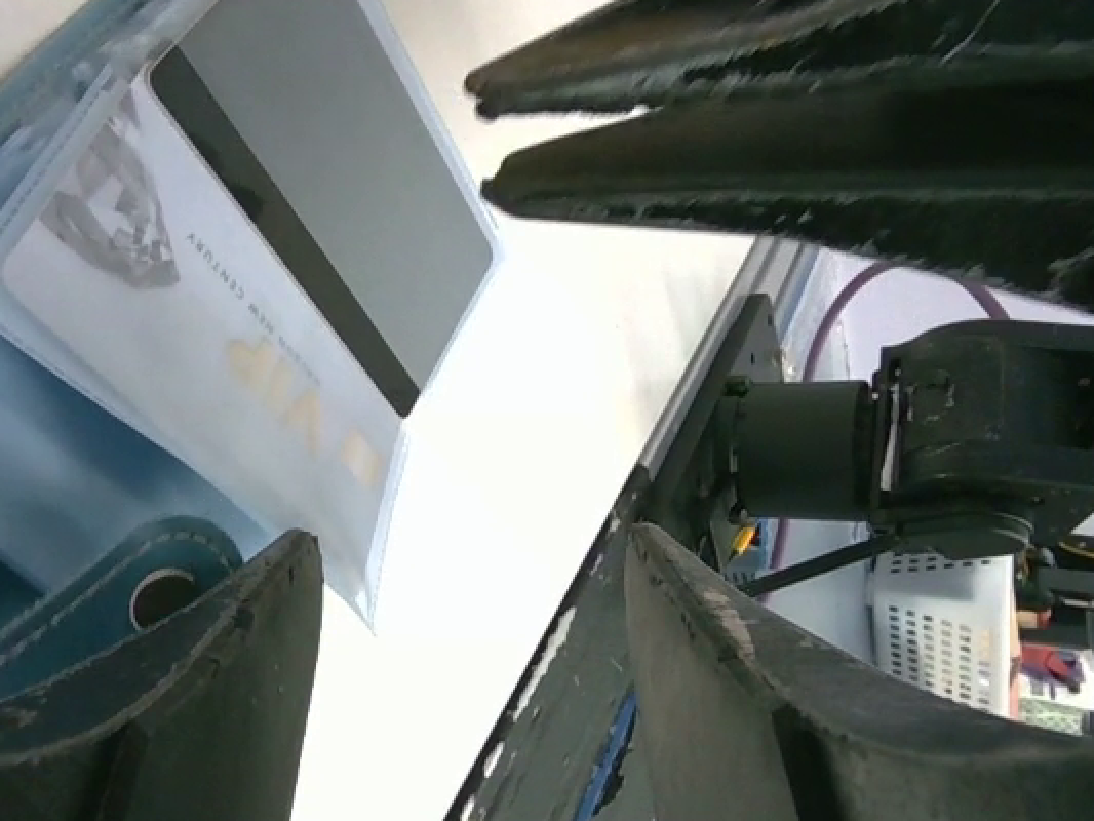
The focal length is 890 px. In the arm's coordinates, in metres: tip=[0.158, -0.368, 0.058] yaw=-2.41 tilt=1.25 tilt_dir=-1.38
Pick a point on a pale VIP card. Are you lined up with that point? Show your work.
Pale VIP card: pixel (157, 288)
Where the gripper would land if lowered vertically: (258, 540)
Offset right in the image ≈ -0.039 m
Offset up in the image ≈ 0.040 m
Image right, in the arm's axes = (cos(yaw), sin(yaw)) = (cos(-2.41), sin(-2.41)) = (-0.744, -0.668)
Image up, in the arm's axes = (-sin(yaw), cos(yaw)) = (0.668, -0.744)
Move = offset right · image right + offset up · image up = -0.039 · (-0.744, -0.668) + 0.040 · (0.668, -0.744) = (0.056, -0.004) m
New position = tip + move = (0.158, -0.368) + (0.056, -0.004) = (0.214, -0.372) m
Distance to move = √(0.056² + (-0.004)²) = 0.056 m
Lined up (within 0.02 m)? 0.056 ≥ 0.02, so no
